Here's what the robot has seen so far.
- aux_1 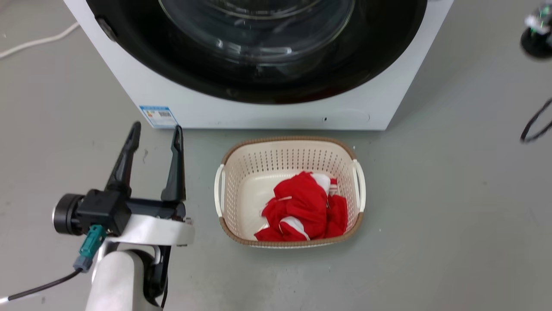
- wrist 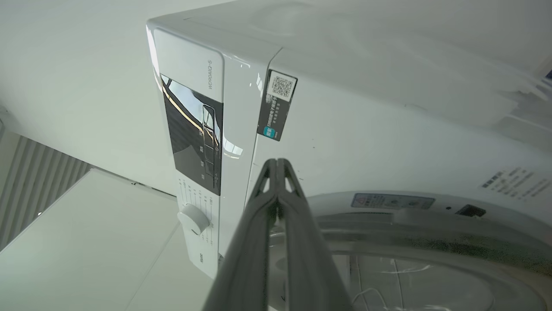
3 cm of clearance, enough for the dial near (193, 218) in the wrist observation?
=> No.
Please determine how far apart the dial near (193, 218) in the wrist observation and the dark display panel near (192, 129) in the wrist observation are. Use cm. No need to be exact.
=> 18 cm.
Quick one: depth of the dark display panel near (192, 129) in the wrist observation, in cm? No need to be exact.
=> 26 cm.
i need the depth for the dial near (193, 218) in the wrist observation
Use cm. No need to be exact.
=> 36 cm.
